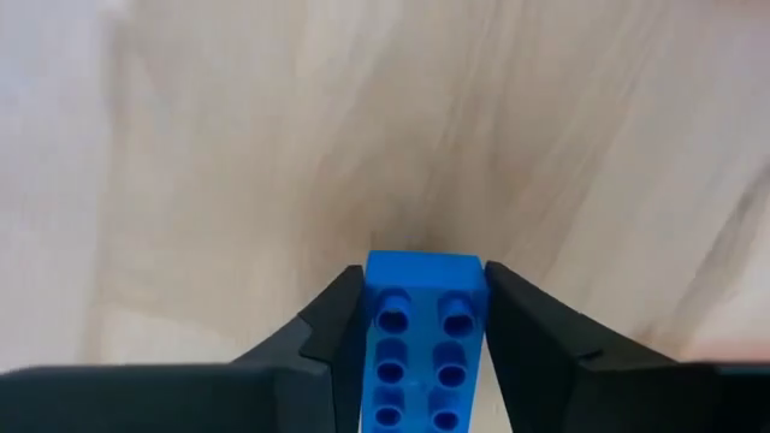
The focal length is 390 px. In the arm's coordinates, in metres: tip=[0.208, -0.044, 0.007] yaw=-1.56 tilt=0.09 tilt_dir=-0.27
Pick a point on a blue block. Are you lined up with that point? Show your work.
Blue block: pixel (421, 342)
Where the gripper would land: (424, 288)
Offset right in the image ≈ -0.002 m
Offset up in the image ≈ -0.008 m
Image right, in the arm's axes = (cos(yaw), sin(yaw)) = (cos(-1.56), sin(-1.56)) = (0.011, -1.000)
Image up, in the arm's axes = (-sin(yaw), cos(yaw)) = (1.000, 0.011)
Move = offset right * image right + offset up * image up = -0.002 * (0.011, -1.000) + (-0.008) * (1.000, 0.011) = (-0.008, 0.002) m
Goal = tip + move = (0.208, -0.044) + (-0.008, 0.002) = (0.200, -0.042) m
Distance to move = sqrt((-0.008)^2 + 0.002^2) = 0.008 m
Lined up (within 0.02 m)? 0.008 < 0.02, so yes
